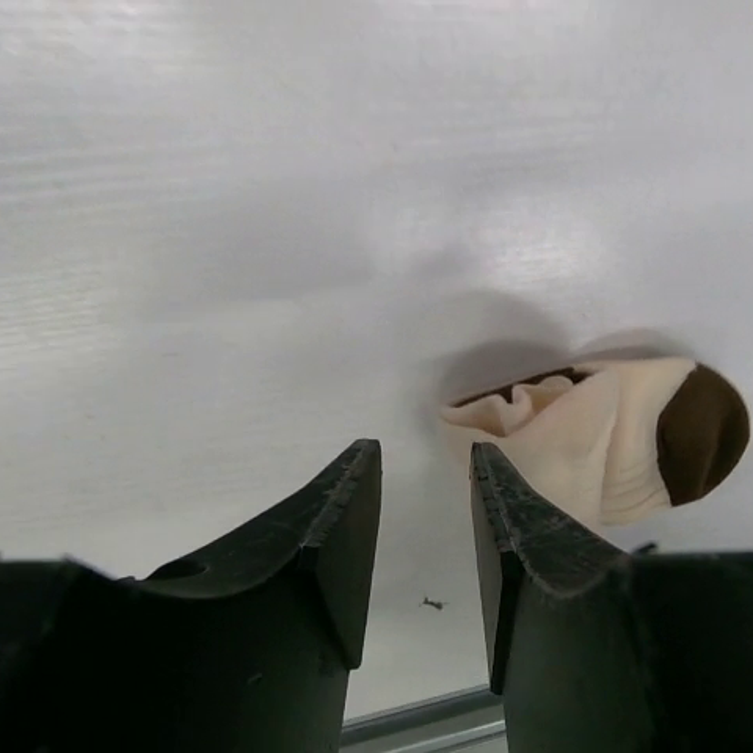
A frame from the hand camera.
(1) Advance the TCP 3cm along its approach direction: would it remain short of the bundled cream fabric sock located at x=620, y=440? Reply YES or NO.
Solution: YES
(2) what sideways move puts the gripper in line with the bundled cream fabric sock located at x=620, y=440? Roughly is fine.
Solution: right: 7cm
